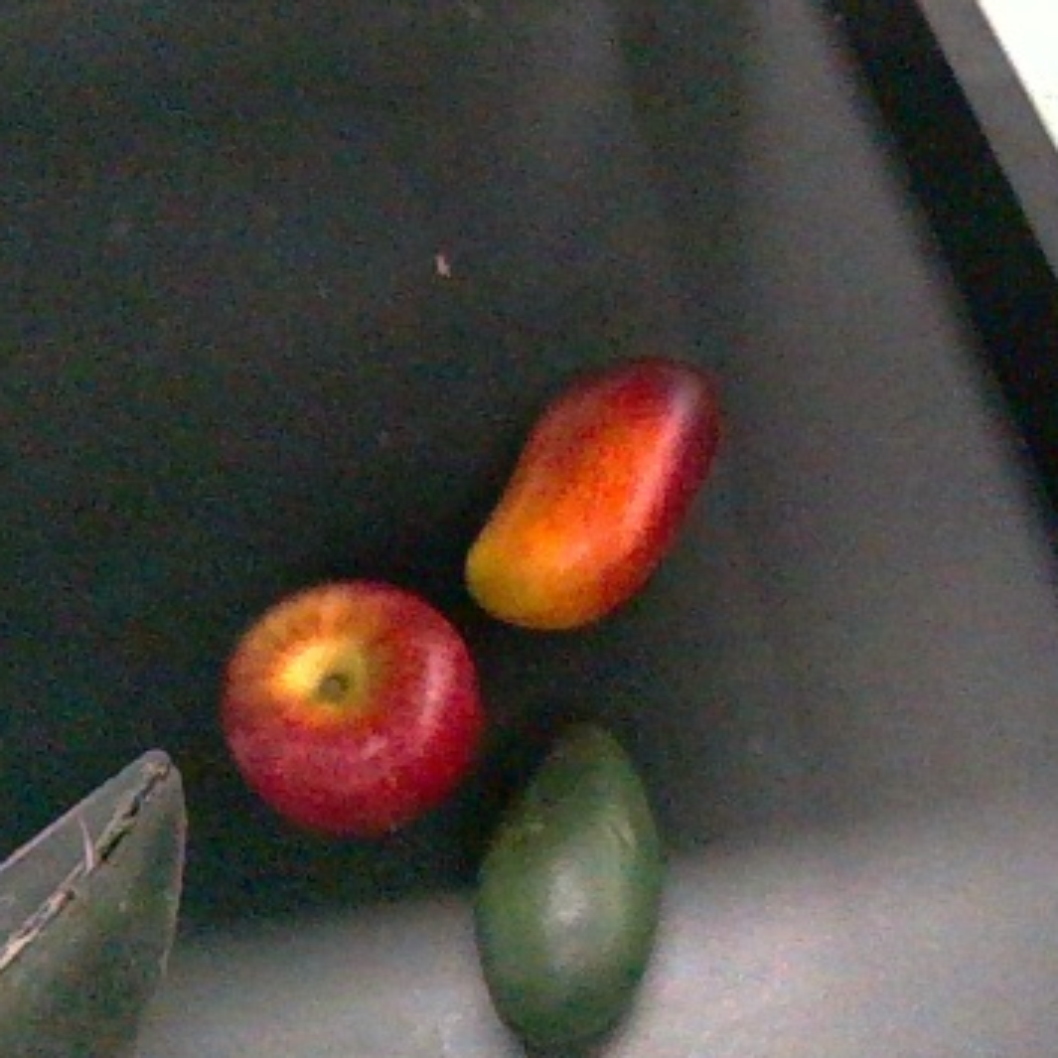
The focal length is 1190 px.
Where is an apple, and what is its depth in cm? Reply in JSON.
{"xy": [356, 704], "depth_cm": 35.5}
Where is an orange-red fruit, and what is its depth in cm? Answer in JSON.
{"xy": [597, 493], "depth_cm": 40.5}
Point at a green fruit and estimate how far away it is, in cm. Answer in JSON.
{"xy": [573, 892], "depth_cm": 34.2}
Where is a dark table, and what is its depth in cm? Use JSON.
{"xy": [34, 254], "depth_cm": 53.9}
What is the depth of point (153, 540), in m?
0.46
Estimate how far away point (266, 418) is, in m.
0.49
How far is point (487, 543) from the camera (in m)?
0.41
